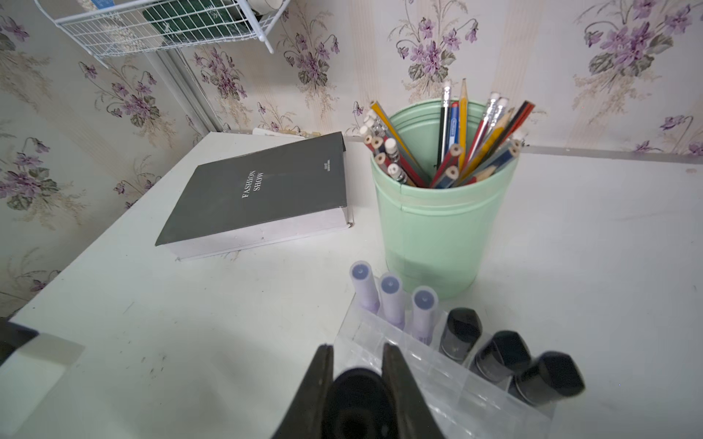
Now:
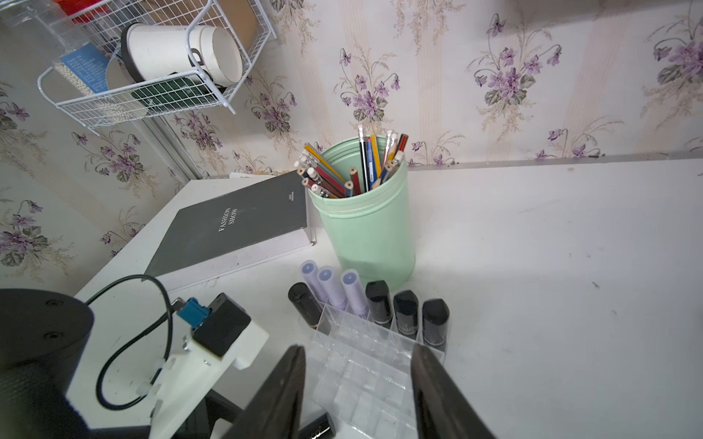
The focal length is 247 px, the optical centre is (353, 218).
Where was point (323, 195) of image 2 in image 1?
[401, 181]
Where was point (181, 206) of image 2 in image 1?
[200, 161]
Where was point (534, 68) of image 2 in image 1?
[677, 26]
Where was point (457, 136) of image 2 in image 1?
[536, 111]
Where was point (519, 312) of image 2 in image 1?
[621, 355]
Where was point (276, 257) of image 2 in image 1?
[306, 235]
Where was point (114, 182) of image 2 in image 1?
[127, 125]
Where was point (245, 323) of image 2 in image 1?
moved
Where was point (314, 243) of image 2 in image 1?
[351, 224]
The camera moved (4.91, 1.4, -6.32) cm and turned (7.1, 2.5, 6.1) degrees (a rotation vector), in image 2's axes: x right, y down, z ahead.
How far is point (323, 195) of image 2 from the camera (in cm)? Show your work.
In image 1: (401, 181)
Lens distortion: small
Corrected for the turn = (401, 181) rotated by (-7.1, -2.5, -6.1) degrees = (387, 208)
Parallax in x = 387 - 323 = 64 px
Pixels from centre = 387 - 353 = 34 px
Depth = (focal length * move right - pixels from centre * move ahead) / parallax = (247 * 4.91 - 34 * (-6.32)) / 64 = (1212.77 - (-214.88)) / 64 = 1427.65 / 64 = 22.3 cm
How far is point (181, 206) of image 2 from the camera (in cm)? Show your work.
In image 1: (200, 161)
Lens distortion: small
Corrected for the turn = (200, 161) rotated by (-7.1, -2.5, -6.1) degrees = (184, 208)
Parallax in x = 184 - 181 = 3 px, too small to triangulate
Depth by eye ~ 58.0 cm
